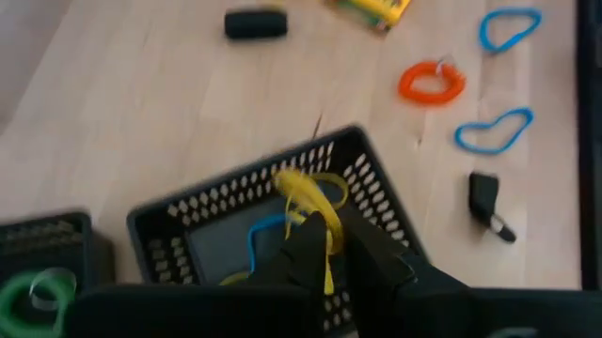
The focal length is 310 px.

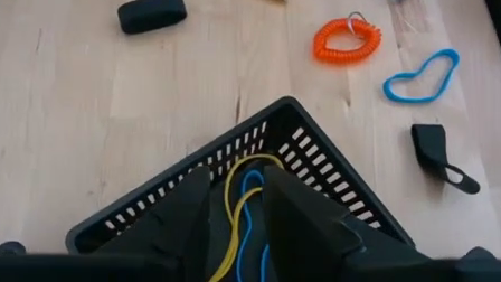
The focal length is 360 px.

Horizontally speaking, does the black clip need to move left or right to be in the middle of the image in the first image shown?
Left.
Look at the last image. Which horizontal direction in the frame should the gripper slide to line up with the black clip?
Right.
